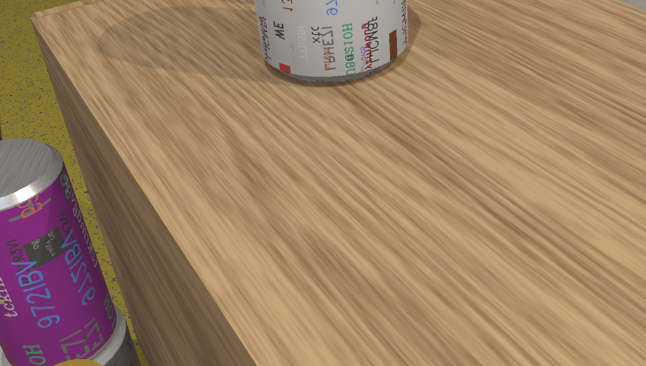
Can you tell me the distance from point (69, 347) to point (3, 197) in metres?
0.10

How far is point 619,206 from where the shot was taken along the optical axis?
25.1 centimetres

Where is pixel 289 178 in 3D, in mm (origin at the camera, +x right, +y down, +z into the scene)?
(-12, -2, 282)

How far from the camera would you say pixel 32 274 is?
38.6 centimetres

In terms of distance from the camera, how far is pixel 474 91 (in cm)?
32.2

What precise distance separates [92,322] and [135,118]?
15.1cm

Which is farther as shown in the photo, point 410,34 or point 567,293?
point 410,34

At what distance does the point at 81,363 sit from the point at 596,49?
0.26 meters

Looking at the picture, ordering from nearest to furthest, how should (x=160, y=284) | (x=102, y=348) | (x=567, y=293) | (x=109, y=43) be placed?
(x=567, y=293) < (x=160, y=284) < (x=109, y=43) < (x=102, y=348)

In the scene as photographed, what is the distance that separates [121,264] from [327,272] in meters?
0.27

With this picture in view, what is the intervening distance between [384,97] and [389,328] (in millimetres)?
135

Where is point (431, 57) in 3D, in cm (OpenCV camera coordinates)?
(5.1, -5.8, 35.2)

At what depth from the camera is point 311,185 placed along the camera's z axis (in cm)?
27.7

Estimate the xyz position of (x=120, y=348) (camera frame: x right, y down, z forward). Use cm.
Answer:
(-12.1, 9.8, 45.1)

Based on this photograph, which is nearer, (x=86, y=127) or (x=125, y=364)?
(x=86, y=127)

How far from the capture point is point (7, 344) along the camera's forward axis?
0.42 metres

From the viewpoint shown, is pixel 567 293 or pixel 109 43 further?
pixel 109 43

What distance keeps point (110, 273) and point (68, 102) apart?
0.946 ft

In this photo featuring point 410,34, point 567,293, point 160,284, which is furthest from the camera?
point 410,34

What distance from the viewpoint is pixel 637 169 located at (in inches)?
10.50

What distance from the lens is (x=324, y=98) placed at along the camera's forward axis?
0.33 m

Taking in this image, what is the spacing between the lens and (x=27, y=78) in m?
1.01

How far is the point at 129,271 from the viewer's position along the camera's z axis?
0.45m
